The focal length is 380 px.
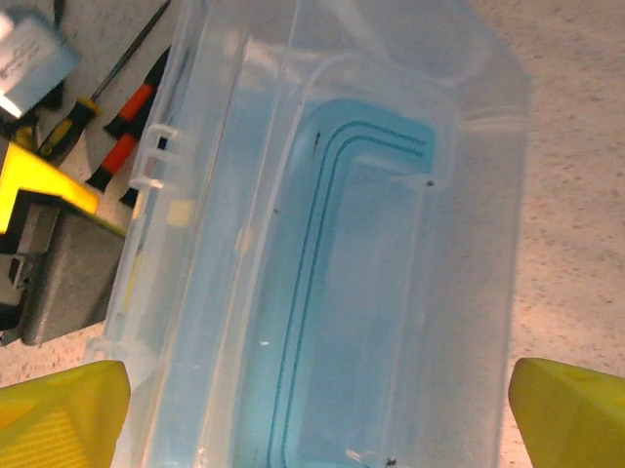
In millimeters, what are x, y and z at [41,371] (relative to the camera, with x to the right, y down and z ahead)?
(-194, 95, 269)

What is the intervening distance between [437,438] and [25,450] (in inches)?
10.40

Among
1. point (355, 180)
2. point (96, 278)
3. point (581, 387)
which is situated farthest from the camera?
point (355, 180)

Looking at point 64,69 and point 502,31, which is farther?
point 502,31

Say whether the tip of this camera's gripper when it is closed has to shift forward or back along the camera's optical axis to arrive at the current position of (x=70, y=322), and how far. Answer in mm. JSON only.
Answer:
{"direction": "forward", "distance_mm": 71}

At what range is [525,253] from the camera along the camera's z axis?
28.9 centimetres

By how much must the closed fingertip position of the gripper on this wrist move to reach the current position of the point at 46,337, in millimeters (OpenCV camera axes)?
(-113, 7, 64)

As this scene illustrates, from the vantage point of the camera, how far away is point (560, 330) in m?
0.279

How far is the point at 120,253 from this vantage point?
174 millimetres

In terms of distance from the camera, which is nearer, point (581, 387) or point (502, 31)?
point (581, 387)

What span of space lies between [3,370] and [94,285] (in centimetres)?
17.5

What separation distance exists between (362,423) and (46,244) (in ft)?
0.725

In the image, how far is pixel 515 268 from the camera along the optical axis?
0.286m

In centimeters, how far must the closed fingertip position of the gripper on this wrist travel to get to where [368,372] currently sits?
19.2

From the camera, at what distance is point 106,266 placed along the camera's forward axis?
0.169 m

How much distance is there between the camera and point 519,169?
0.986ft

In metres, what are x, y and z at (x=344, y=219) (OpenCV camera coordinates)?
(0.023, -0.014, 0.287)

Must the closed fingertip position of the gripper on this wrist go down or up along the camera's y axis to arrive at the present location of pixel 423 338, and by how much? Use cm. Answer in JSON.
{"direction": "down", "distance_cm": 3.9}

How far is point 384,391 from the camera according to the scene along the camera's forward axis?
269 millimetres

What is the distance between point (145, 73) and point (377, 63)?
0.191m

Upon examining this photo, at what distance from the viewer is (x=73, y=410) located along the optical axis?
0.074 metres

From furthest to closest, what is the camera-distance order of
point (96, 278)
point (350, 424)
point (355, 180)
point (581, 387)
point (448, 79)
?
point (448, 79) > point (355, 180) > point (350, 424) > point (96, 278) > point (581, 387)

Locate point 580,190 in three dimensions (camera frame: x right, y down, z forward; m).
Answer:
(0.210, -0.037, 0.298)

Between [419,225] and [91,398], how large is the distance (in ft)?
0.825

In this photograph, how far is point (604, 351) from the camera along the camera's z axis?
0.277 metres

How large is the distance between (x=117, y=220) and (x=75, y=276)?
0.141 meters

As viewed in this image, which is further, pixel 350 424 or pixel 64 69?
pixel 350 424
